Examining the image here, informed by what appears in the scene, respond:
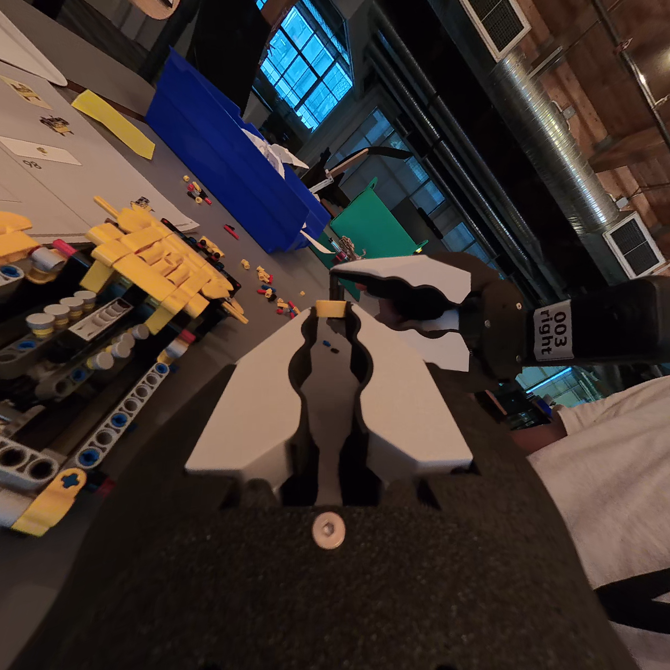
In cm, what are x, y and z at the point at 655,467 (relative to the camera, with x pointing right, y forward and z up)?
(27.7, 24.3, -11.5)

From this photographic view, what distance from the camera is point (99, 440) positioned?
0.10 meters

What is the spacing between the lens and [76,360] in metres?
0.12

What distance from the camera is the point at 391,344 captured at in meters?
0.10

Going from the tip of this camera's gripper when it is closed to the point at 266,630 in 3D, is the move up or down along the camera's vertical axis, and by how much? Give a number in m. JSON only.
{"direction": "down", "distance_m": 0.056}

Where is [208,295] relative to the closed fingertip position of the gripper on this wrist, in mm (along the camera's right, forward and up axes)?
(-71, 5, 8)

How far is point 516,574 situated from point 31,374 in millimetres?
163

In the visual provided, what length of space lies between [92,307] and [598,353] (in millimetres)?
272

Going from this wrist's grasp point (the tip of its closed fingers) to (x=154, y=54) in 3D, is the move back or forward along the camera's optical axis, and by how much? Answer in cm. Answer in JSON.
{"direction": "forward", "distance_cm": 39.0}

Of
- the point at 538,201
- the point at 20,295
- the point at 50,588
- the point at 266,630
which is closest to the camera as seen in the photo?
the point at 266,630

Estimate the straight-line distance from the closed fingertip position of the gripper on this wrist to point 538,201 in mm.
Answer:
5788

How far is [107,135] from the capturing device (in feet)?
1.03

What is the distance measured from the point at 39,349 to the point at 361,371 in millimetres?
126

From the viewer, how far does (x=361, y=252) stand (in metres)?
1.40

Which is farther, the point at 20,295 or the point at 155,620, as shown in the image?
the point at 20,295

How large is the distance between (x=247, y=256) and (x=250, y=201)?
0.10 metres

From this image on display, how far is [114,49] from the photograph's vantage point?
2760 millimetres

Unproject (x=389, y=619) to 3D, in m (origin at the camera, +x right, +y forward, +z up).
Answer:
(0.008, 0.040, -0.041)

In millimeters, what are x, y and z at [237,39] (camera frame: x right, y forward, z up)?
(-381, 1097, 1153)

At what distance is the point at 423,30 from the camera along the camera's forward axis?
13.556 ft

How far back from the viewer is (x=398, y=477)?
0.07 m

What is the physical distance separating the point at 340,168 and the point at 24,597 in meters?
1.58

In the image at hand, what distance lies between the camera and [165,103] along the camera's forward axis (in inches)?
16.06

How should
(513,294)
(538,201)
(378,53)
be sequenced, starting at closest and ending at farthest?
(513,294)
(538,201)
(378,53)

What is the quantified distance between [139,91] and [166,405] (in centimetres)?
61.2

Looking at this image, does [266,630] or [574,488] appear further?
[574,488]
